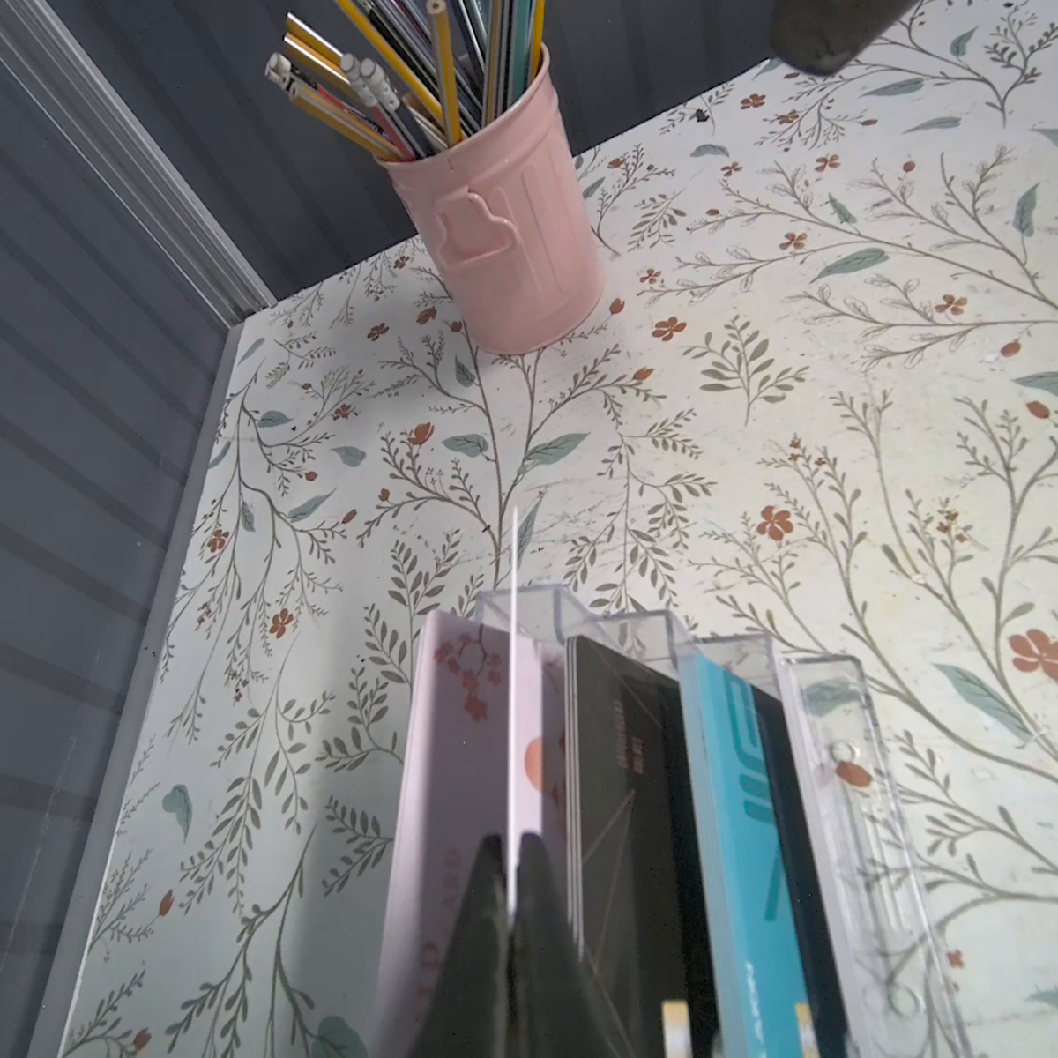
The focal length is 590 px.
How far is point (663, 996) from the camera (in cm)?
12.2
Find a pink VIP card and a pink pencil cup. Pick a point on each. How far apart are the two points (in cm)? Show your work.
Pink VIP card: at (462, 777), depth: about 13.2 cm
Pink pencil cup: at (491, 200), depth: about 28.3 cm
Difference across the image: about 19.8 cm
Depth difference = 28.3 - 13.2 = 15.1 cm
Total distance = sqrt(difference across the image^2 + depth difference^2) = sqrt(19.8^2 + 15.1^2) = 24.9 cm
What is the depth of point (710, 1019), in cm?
12.2
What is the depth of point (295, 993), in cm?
22.1
